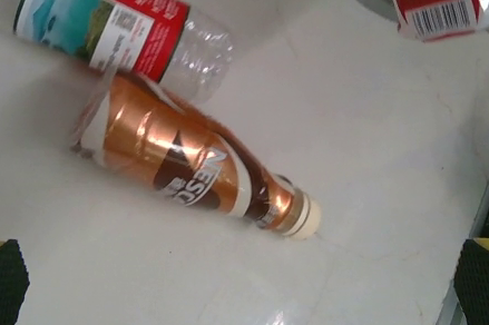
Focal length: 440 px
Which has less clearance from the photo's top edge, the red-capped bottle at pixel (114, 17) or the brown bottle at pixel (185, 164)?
The red-capped bottle
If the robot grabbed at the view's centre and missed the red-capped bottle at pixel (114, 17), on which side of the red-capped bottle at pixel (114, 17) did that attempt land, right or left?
Right
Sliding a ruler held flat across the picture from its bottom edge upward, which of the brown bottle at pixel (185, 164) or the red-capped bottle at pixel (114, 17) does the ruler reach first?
The brown bottle
